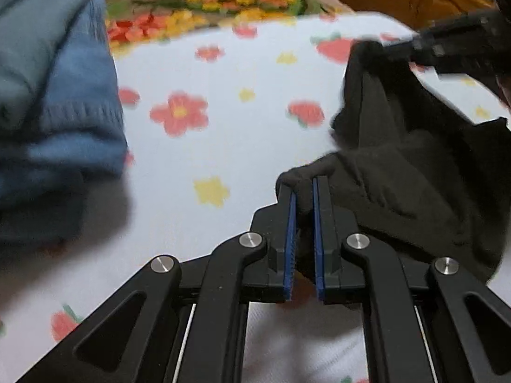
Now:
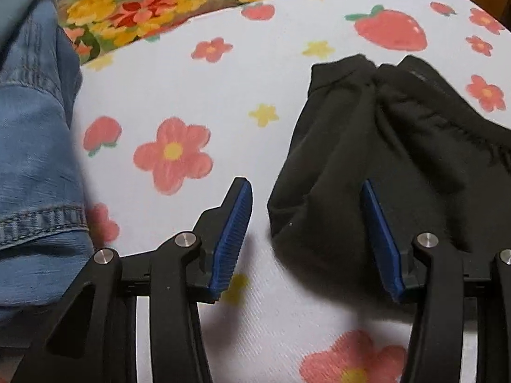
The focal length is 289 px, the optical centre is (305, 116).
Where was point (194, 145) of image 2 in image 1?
[196, 108]
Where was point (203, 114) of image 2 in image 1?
[202, 90]
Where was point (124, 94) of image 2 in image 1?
[142, 75]
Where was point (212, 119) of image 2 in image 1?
[208, 93]
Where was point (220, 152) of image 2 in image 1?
[213, 114]
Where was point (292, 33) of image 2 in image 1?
[269, 47]
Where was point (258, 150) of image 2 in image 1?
[241, 115]
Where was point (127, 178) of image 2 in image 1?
[143, 126]
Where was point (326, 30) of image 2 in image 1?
[295, 48]
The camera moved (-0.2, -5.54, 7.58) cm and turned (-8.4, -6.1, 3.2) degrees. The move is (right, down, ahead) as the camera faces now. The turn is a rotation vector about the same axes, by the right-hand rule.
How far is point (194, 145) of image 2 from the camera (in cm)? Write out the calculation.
Match in image 1: (196, 108)
Lens distortion: too large to triangulate
Depth ≈ 17.1 cm
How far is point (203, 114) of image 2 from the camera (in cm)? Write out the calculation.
Match in image 1: (202, 90)
Lens distortion: small
With the camera's turn undone = (202, 90) rotated by (8.4, 6.1, -3.2) degrees = (231, 53)
Shift in y = 53 − 114 = -61 px
Pixels from centre = 53 − 116 = -63 px
Depth = (focal length × move down − pixels from centre × move ahead) ÷ shift = (289 × (-5.54) − (-63) × 7.58) ÷ (-61) = (-1601.06 − (-477.54)) ÷ (-61) = -1123.52 ÷ (-61) = 18.4 cm
